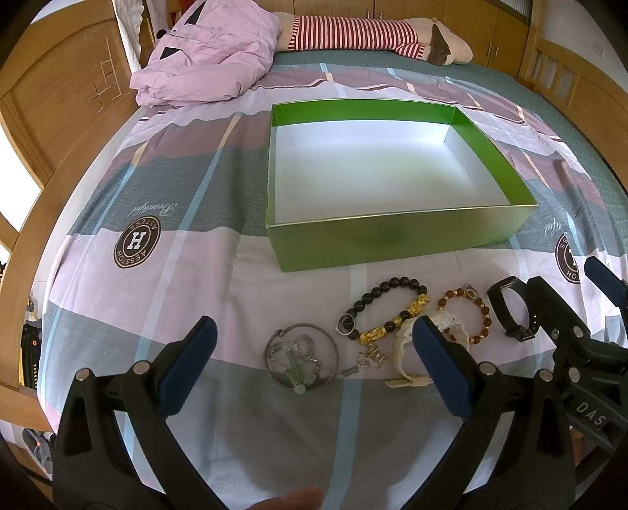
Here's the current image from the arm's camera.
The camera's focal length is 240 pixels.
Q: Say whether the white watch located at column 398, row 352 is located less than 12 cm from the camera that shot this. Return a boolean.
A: false
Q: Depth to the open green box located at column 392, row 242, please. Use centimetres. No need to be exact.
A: 19
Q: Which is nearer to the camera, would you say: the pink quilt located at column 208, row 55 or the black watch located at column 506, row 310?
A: black watch
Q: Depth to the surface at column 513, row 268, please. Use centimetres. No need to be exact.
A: 20
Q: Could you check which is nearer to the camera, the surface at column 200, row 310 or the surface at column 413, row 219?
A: surface at column 413, row 219
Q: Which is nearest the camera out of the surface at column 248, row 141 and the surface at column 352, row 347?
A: surface at column 352, row 347
